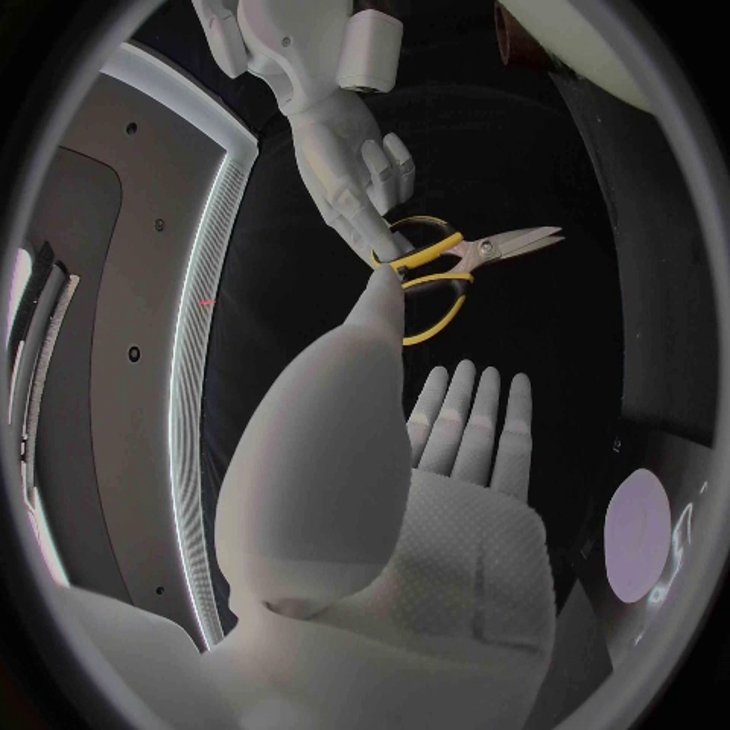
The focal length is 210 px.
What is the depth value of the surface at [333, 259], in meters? 0.646 m, roughly.
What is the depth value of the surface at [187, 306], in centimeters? Roughly 88.9 cm.
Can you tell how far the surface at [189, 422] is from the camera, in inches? I'd estimate 37.4 in.
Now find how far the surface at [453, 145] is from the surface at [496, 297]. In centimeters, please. 42.9 cm
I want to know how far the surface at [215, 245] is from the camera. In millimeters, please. It's about 962 mm away.
